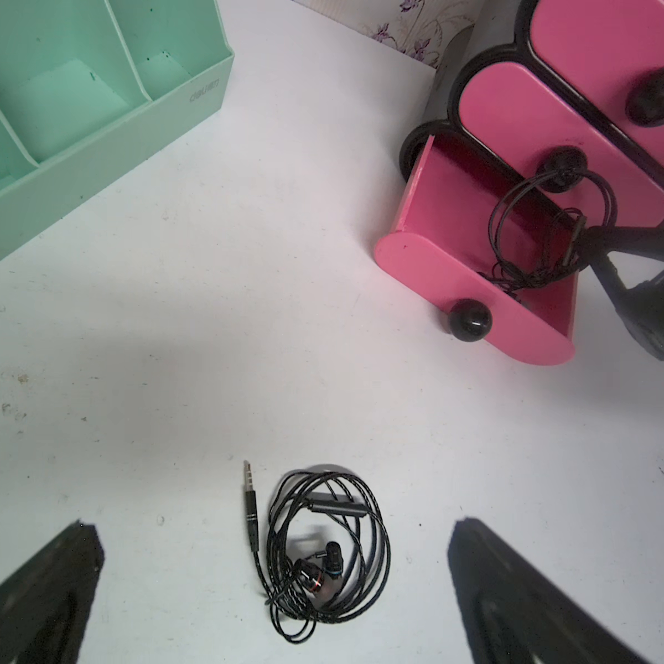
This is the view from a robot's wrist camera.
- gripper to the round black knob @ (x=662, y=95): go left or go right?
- Right.
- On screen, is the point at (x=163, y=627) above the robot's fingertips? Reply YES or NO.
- NO.
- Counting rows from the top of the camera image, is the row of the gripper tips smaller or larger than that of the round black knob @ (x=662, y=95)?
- Larger.
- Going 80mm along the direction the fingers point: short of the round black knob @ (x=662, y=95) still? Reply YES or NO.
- YES.
